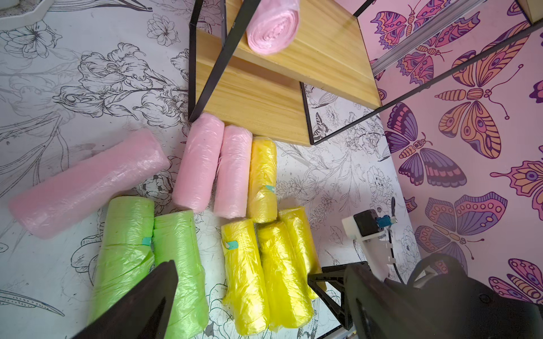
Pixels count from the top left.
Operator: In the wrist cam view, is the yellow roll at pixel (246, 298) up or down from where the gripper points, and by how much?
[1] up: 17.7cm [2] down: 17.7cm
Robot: 2
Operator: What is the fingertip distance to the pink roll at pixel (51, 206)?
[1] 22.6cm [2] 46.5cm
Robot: 1
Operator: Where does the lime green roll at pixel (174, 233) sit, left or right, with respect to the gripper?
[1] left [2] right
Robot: 1
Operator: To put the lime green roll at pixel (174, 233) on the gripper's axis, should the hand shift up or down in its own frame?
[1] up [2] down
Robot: 2
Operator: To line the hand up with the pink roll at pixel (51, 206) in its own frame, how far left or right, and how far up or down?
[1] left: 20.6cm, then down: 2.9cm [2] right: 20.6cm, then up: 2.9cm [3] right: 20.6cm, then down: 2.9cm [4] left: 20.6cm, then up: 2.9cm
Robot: 1
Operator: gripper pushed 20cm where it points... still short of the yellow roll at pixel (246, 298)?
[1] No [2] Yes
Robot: 1
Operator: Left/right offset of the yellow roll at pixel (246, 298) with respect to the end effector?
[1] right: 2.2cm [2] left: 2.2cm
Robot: 2
